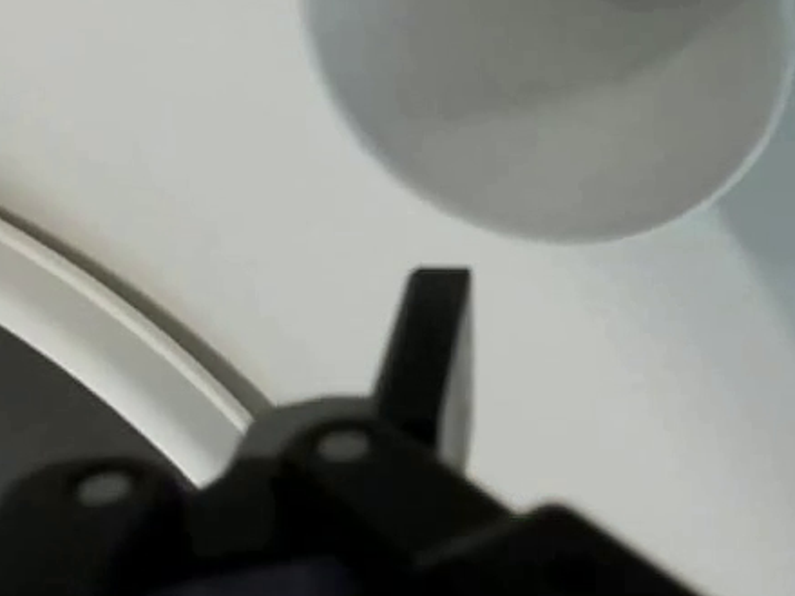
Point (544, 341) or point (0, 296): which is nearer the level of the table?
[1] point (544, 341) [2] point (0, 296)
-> 1
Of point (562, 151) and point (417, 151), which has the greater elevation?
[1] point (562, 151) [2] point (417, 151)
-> 2
